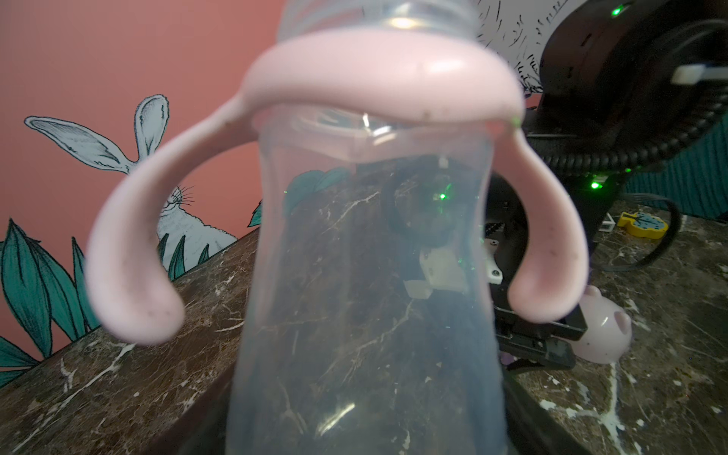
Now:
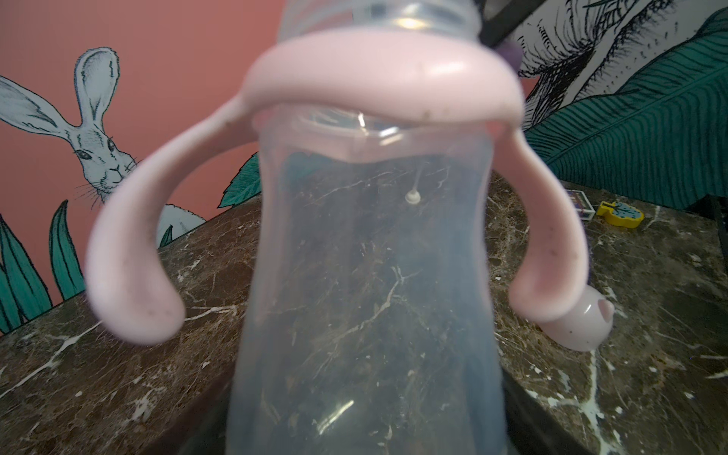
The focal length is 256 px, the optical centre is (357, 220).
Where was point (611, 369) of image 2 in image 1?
[632, 381]
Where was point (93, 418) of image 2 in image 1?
[149, 415]
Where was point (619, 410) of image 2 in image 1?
[640, 422]
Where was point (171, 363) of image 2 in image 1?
[213, 368]
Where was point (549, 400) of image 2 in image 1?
[568, 411]
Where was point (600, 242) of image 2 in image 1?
[621, 254]
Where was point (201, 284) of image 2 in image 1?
[235, 298]
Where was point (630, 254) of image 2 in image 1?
[654, 265]
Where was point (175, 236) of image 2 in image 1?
[211, 253]
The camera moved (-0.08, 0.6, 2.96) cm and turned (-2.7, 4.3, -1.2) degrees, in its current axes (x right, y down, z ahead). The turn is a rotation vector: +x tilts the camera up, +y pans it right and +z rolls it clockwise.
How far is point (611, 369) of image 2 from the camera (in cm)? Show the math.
In image 1: (632, 381)
Lens distortion: small, but non-square pixels can throw off triangulation
Depth ≈ 26.8 cm
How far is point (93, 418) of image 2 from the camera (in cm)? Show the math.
In image 1: (149, 415)
Lens distortion: small, but non-square pixels can throw off triangulation
Depth ≈ 26.5 cm
